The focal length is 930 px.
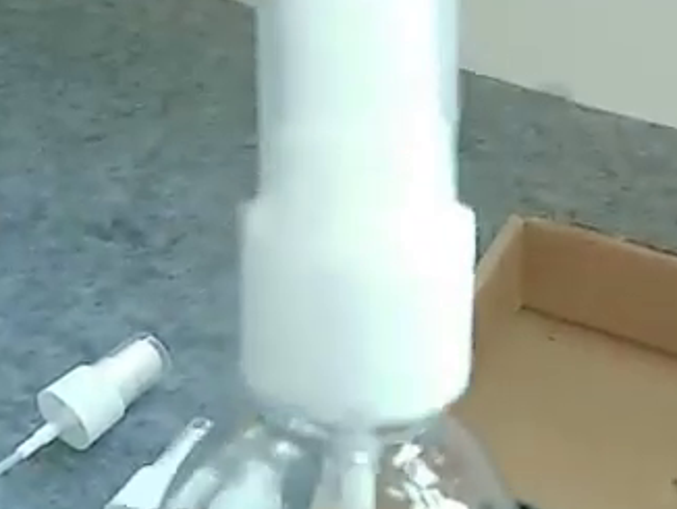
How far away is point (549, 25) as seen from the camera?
1.588 ft

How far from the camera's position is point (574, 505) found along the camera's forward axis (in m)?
0.283

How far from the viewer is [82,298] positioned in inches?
14.31

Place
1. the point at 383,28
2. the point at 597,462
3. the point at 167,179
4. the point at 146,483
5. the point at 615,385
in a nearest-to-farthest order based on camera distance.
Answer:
the point at 383,28 < the point at 146,483 < the point at 597,462 < the point at 615,385 < the point at 167,179

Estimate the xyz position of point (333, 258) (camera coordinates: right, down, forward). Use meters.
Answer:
(0.000, 0.000, 0.087)

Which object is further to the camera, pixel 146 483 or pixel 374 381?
pixel 146 483

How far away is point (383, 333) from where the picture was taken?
0.088m

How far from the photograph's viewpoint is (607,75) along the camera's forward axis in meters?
0.478

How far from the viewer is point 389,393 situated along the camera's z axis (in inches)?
3.53

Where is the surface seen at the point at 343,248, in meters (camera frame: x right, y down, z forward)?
(0.000, -0.001, 0.087)

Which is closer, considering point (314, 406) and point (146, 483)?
point (314, 406)

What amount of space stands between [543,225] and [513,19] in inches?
7.47

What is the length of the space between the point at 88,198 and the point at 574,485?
24.4 centimetres

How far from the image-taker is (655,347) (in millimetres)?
341

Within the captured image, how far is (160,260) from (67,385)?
0.093m

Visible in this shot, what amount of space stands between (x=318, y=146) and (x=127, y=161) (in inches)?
14.54

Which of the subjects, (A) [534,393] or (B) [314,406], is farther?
(A) [534,393]

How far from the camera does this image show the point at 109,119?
471 mm

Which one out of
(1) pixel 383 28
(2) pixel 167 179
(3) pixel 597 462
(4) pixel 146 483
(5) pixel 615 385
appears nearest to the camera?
(1) pixel 383 28

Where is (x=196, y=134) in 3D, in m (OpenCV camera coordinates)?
(-0.068, -0.058, 0.462)

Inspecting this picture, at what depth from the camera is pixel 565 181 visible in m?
0.435

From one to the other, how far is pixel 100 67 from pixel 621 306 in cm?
31.1
